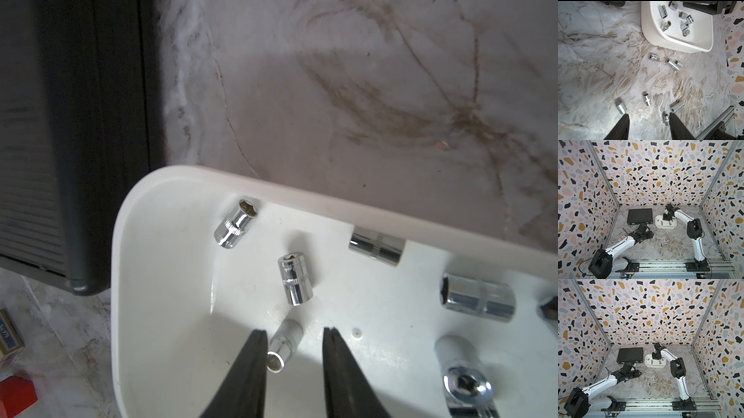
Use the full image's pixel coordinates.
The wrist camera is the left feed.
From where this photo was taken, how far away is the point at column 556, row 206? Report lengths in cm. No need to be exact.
It's 10 centimeters away.
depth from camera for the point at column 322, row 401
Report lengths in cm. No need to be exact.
Its depth is about 16 centimeters.
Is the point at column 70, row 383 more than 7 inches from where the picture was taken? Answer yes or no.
Yes
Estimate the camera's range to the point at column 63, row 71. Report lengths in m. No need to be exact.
The camera is 0.13 meters from the point at column 63, row 71.
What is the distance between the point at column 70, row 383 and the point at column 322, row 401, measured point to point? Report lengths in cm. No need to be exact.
Estimated: 33 centimeters.
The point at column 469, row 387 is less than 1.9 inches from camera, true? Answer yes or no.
No
